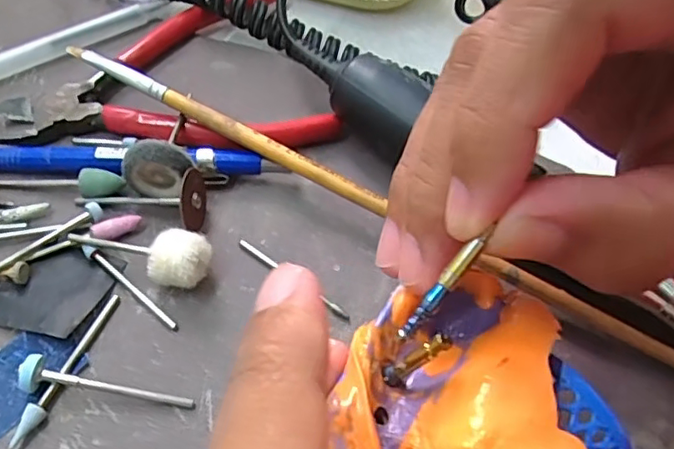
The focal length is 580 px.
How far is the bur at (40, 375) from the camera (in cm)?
15.9
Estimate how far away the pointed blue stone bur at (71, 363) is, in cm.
16.4
